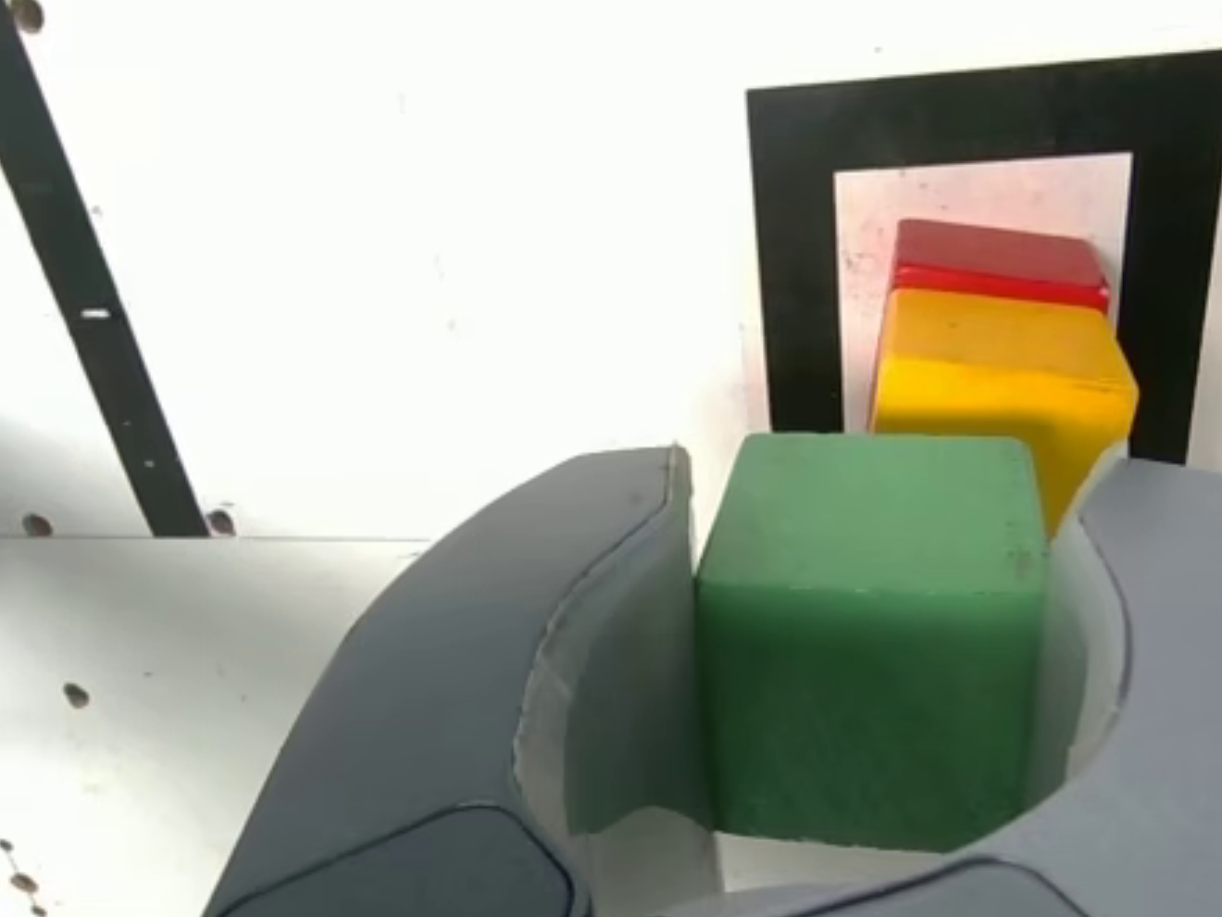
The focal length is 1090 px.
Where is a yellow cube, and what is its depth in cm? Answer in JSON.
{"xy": [1023, 370], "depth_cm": 16.8}
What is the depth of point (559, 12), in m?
0.228
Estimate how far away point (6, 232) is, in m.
0.280
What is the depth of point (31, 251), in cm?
28.1
